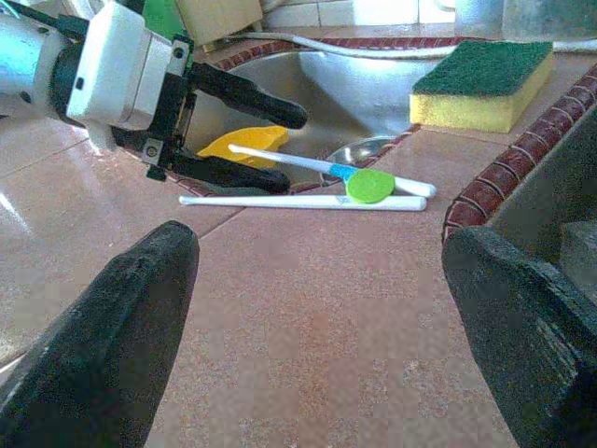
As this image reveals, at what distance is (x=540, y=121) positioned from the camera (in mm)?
230

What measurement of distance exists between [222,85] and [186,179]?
78mm

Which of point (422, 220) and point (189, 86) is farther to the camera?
point (189, 86)

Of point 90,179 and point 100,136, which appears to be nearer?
point 100,136

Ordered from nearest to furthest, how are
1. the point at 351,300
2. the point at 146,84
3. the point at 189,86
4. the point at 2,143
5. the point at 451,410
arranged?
the point at 451,410, the point at 351,300, the point at 146,84, the point at 189,86, the point at 2,143

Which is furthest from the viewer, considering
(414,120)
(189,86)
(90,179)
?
(90,179)

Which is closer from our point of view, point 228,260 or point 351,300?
point 351,300

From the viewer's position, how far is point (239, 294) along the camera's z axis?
17.1 centimetres

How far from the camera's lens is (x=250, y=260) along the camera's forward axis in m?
0.188

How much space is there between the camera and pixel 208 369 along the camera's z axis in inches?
5.64

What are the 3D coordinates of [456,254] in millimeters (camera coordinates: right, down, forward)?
(39, 9, 92)

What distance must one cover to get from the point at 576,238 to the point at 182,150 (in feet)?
0.921

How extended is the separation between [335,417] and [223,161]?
0.560 feet

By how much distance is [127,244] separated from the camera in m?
0.229

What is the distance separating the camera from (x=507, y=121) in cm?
22.2

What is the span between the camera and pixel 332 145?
586mm

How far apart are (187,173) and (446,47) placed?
1.045 ft

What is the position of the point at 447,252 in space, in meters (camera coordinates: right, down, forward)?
(0.039, 0.009, 0.097)

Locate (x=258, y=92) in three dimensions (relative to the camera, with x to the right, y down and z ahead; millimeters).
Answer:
(-26, -85, 253)

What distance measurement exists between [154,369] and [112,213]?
22.3 cm

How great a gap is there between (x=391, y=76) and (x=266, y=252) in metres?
0.364

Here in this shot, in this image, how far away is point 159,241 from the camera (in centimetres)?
8.4

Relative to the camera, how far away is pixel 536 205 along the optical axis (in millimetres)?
224
